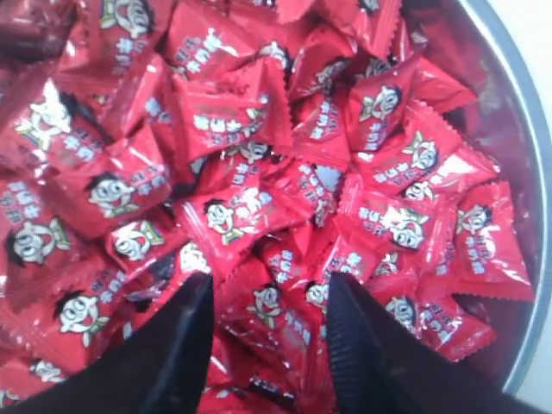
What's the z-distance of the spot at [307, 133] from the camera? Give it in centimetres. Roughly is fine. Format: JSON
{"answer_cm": 15}
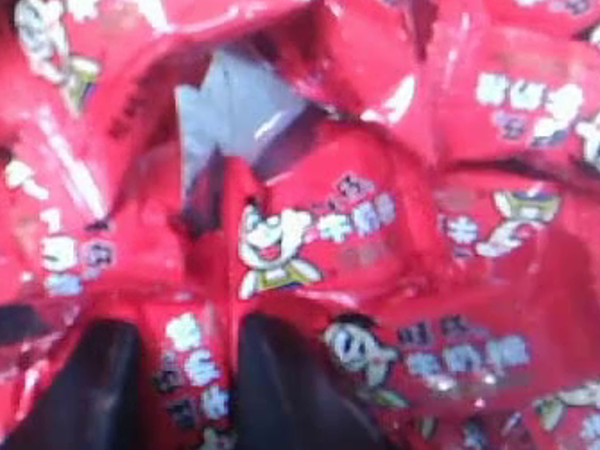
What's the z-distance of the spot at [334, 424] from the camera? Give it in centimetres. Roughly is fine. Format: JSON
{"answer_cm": 9}
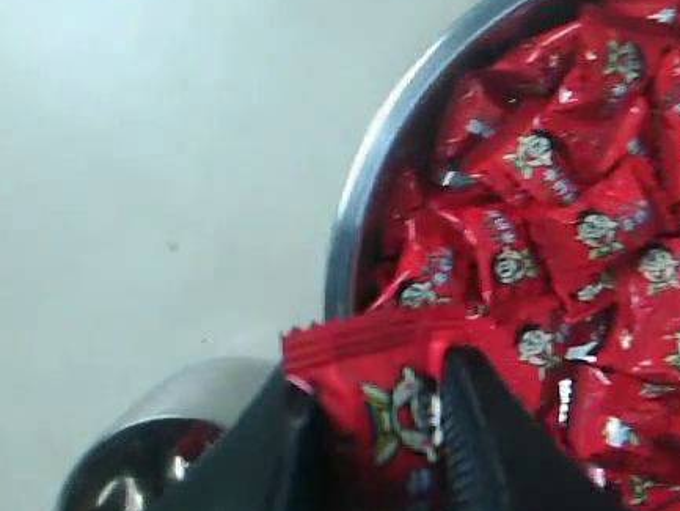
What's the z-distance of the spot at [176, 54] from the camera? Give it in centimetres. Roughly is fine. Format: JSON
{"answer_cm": 28}
